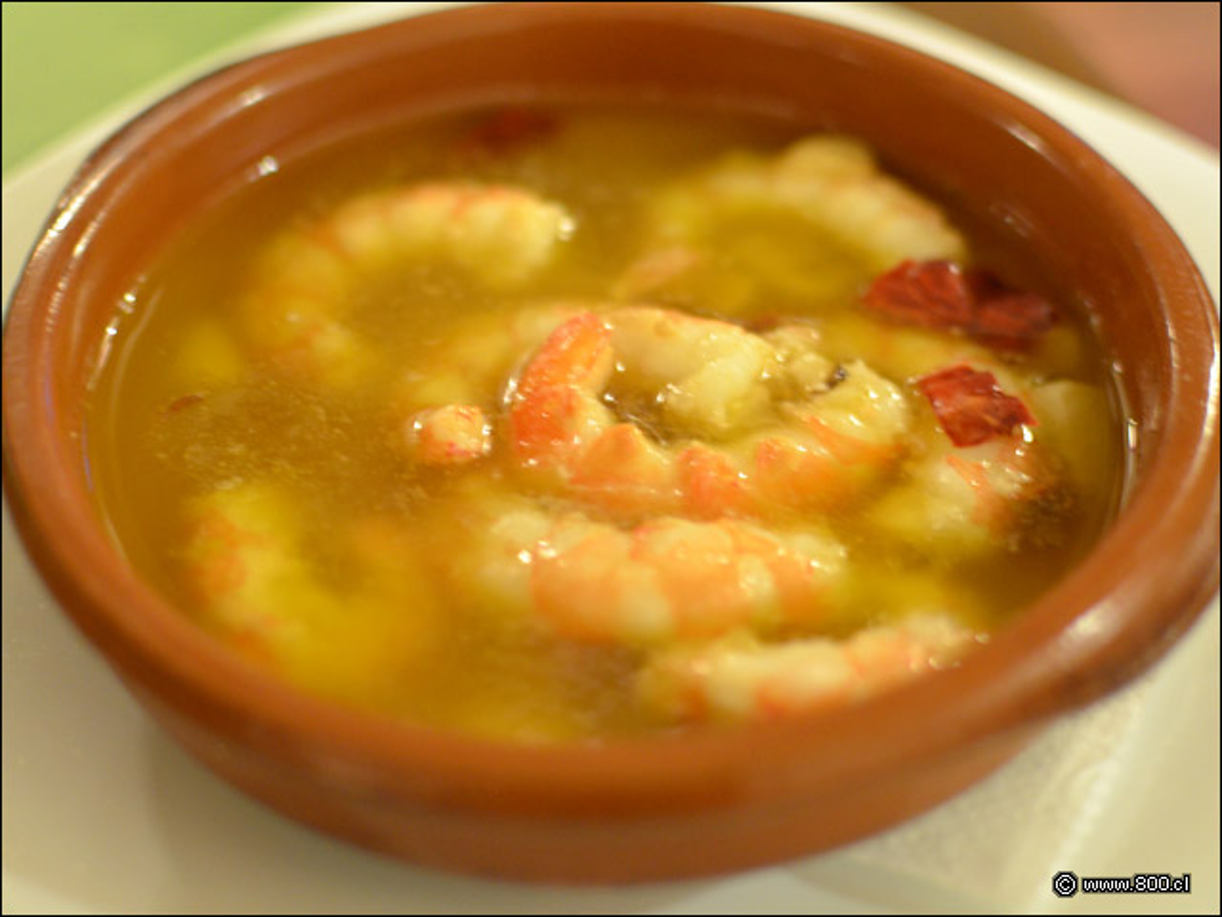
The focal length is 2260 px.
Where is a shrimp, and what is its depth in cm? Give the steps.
Location: (711, 404)
Opposite edges: (512, 404), (902, 434)
Apparent size = sqrt((902 - 512)**2 + (434 - 404)**2) = 391 px
Physical size ~ 4.5 cm
Distance = focal length * physical size / apparent size = 2260 * 4.5 / 391 = 26.0 cm
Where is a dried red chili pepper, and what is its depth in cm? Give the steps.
Location: (959, 304)
Opposite edges: (871, 285), (1051, 323)
Apparent size = sqrt((1051 - 871)**2 + (323 - 285)**2) = 184 px
Physical size ~ 2.2 cm
Distance = focal length * physical size / apparent size = 2260 * 2.2 / 184 = 27.0 cm
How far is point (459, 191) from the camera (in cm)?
29.4
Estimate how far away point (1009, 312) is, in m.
0.276
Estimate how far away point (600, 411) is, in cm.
25.8
